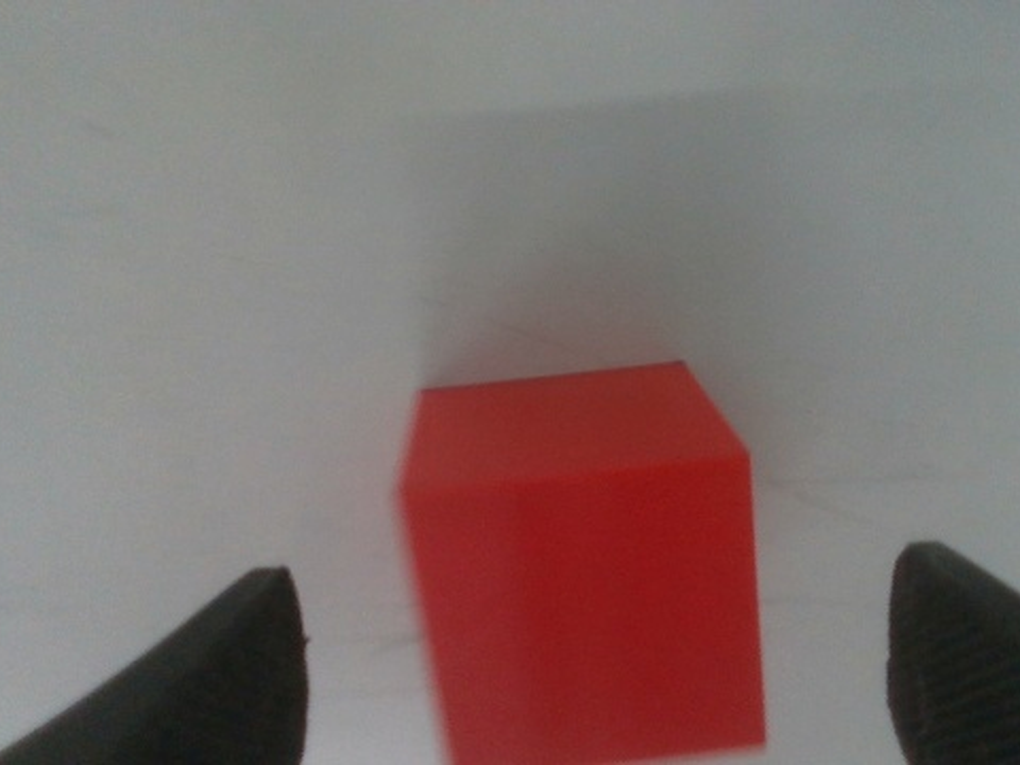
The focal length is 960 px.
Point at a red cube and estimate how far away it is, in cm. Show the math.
Pixel: (574, 489)
Endpoints: (417, 586), (753, 550)
Span in pixels = sqrt((753 - 417)^2 + (586 - 550)^2) = 338 px
Actual span: about 5.0 cm
Depth = focal length * actual span / span in pixels = 960 * 5.0 / 338 = 14.2 cm
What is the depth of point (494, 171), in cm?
16.3
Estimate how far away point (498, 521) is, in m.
0.14
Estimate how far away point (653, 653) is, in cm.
14.2
